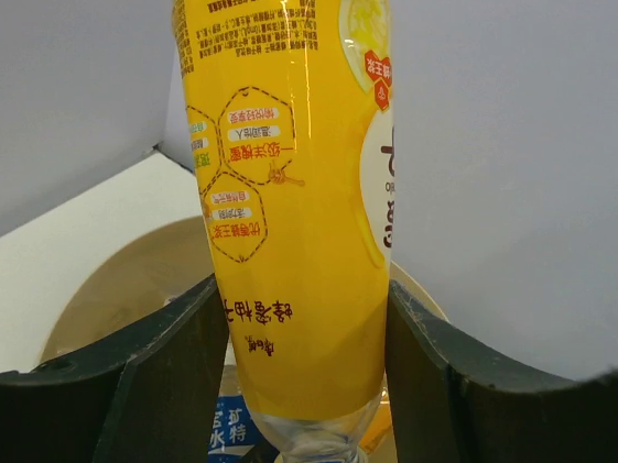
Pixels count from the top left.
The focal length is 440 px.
Question: From this vantage point, how far off is the spot at pixel (x=75, y=135) (cm)? No need to be exact. Format: JSON
Answer: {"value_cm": 52}

Question: What's the depth to the spot at pixel (x=486, y=155) (cm)? No need to be exact. Format: JSON
Answer: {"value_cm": 47}

Question: Give me the range from the camera to the spot at pixel (x=283, y=155). Report lengths in cm. No need to be exact. Format: JSON
Answer: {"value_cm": 10}

Question: What's the 3D distance the spot at pixel (x=306, y=256) to the spot at pixel (x=268, y=97) (cm)? No need to be exact. Format: JSON
Answer: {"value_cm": 4}

Question: Find the distance between the spot at pixel (x=353, y=133) and the camera. Report lengths in cm. No need to be exact. Format: JSON
Answer: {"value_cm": 10}

